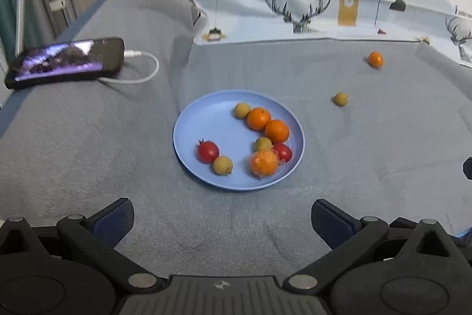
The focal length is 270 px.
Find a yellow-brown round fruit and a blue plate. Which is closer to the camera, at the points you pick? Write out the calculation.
Yellow-brown round fruit: at (223, 164), depth ≈ 36.9 cm
Blue plate: at (208, 119), depth ≈ 44.5 cm
Compare the depths: 36.9 < 44.5
Closer to the camera: yellow-brown round fruit
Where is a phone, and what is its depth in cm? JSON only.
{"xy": [100, 57], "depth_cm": 29.9}
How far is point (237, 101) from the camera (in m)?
0.47
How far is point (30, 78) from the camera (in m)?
0.26
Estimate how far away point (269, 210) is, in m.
0.35
